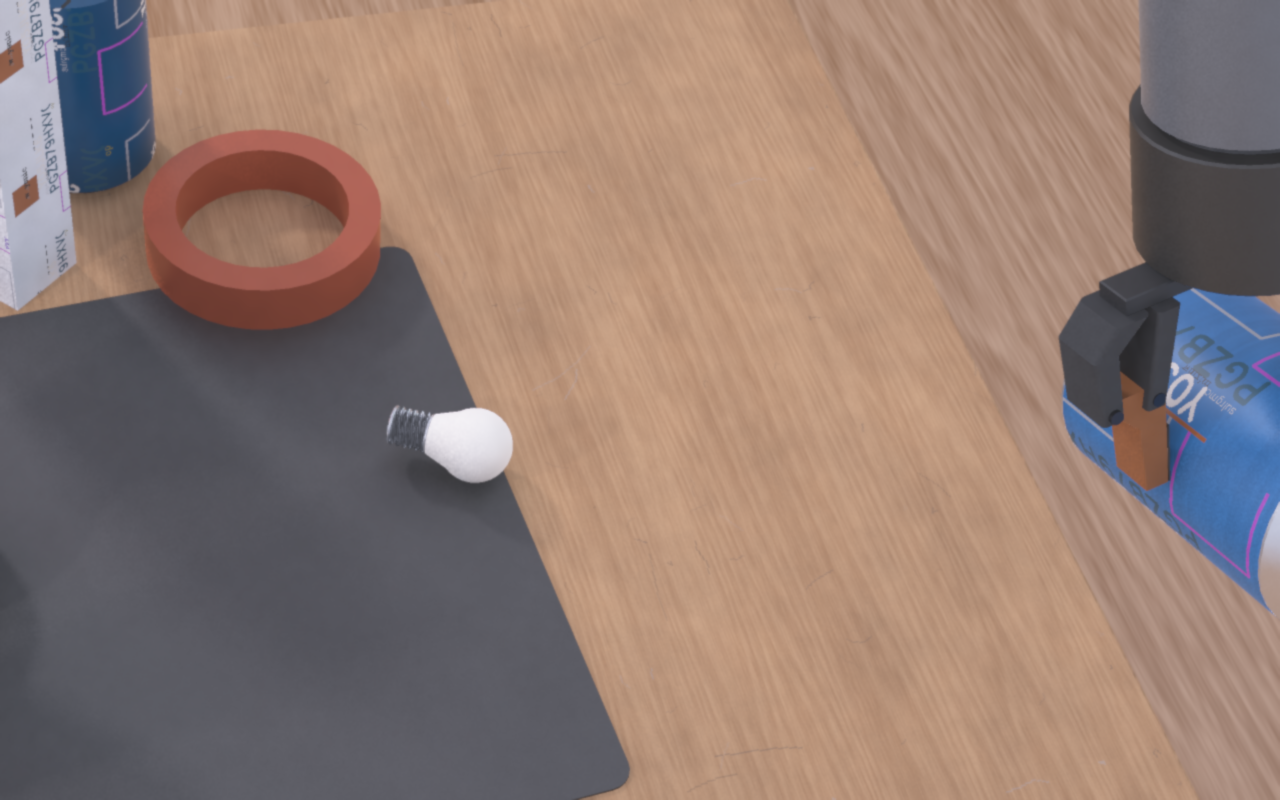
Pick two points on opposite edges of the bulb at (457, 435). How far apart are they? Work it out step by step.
True size ≈ 5.3 cm
Edge pixels: (397, 406), (508, 461)
Size in pixels = √((508 - 397)² + (461 - 406)²) = 124 px
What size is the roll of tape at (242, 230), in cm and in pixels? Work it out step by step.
True size ≈ 10.2 cm
Edge pixels: (144, 230), (380, 230)
Size in pixels = 380 - 144 = 236 px
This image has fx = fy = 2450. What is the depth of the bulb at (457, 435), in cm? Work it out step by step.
Depth = focal length × true size / size in pixels = 2450 × 5.3 / 124 = 104.7 cm
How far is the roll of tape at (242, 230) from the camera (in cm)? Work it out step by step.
Depth = focal length × true size / size in pixels = 2450 × 10.2 / 236 = 105.9 cm
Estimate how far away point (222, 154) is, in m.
1.10
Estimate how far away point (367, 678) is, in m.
0.94
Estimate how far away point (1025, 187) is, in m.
2.40
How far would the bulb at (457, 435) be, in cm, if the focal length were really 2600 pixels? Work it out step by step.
Depth = focal length × true size / size in pixels = 2600 × 5.3 / 124 = 111.1 cm
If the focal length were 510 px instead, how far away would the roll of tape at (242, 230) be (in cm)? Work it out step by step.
Depth = focal length × true size / size in pixels = 510 × 10.2 / 236 = 22.0 cm
